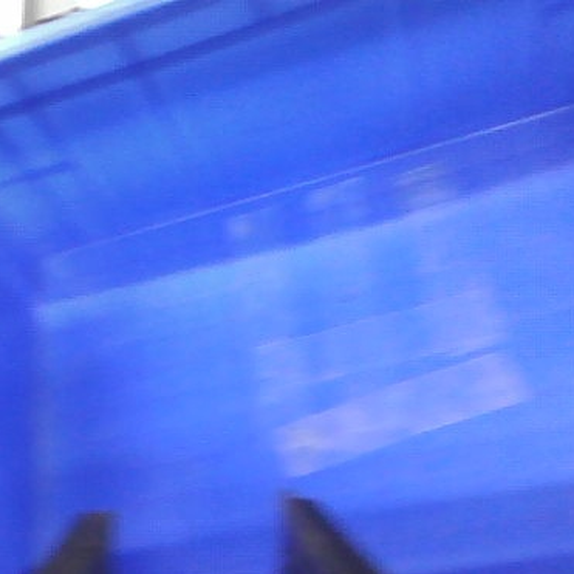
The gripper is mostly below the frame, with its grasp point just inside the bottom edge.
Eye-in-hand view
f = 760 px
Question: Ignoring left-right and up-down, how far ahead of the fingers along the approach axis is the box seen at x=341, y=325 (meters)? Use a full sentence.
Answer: The remaining forward travel before the fingers are even with the box seen at x=341, y=325 is 0.327 meters.

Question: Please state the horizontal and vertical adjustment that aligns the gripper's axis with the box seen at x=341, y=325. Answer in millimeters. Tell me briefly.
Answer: Move 88 millimeters right and 70 millimeters down.

